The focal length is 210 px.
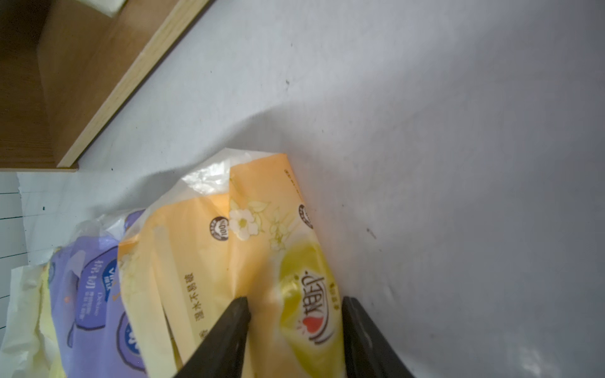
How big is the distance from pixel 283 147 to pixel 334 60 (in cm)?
4.4

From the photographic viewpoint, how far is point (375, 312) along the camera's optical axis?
3.58 inches

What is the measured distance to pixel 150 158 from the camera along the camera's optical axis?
0.579 feet

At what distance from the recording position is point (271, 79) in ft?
0.362

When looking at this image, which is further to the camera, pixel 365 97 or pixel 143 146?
pixel 143 146

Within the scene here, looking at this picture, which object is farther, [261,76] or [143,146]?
[143,146]

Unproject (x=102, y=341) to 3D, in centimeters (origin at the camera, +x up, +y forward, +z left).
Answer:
(-7.4, 11.0, 10.0)

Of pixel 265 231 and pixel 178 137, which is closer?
pixel 265 231

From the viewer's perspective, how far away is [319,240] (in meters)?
0.102

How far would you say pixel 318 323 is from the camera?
0.075 m

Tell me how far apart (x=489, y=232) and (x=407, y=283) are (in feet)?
0.108

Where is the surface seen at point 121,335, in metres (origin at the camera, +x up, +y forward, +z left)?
(-0.068, 0.106, 0.087)

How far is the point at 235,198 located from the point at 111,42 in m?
0.179

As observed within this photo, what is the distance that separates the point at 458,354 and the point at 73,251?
21.1 centimetres

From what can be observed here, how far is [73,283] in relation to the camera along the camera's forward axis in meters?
0.128

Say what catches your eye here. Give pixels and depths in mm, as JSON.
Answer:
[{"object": "purple plastic-wrapped tissue pack", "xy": [95, 294], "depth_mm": 118}, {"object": "peach-orange plastic-wrapped tissue pack", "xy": [255, 261], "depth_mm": 79}, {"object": "round dark seal", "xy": [219, 229], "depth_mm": 92}, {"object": "red heart", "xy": [309, 325], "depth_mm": 74}]

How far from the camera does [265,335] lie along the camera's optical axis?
0.074 m

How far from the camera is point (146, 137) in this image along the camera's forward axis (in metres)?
0.179
